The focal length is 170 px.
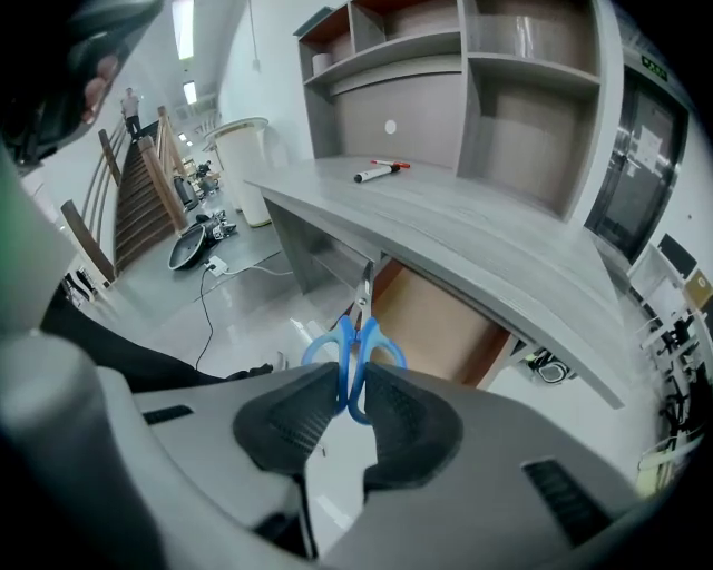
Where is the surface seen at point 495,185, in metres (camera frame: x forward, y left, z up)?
(0.285, -0.323, 0.221)

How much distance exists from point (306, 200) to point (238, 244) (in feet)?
3.598

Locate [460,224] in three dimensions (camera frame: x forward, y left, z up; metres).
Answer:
(0.152, -0.110, 0.060)

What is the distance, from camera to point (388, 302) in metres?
0.263

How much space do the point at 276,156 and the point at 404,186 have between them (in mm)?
1645

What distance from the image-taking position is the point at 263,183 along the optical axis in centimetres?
38.2

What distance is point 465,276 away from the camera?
4.01 inches

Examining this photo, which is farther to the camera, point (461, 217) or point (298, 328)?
point (298, 328)

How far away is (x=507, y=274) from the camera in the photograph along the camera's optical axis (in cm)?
10.0

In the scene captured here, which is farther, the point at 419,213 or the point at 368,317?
the point at 419,213

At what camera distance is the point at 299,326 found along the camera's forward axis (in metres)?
0.902

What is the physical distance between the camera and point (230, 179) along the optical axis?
0.941 meters

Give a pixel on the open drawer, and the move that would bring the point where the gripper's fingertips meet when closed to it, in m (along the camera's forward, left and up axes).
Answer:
(437, 326), offset (0.114, -0.125, -0.011)

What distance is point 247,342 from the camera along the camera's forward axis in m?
0.839

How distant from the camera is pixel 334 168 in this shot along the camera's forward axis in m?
0.401

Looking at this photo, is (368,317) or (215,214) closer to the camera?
(368,317)

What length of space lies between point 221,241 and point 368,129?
4.207 ft

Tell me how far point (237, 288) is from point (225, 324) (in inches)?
10.72
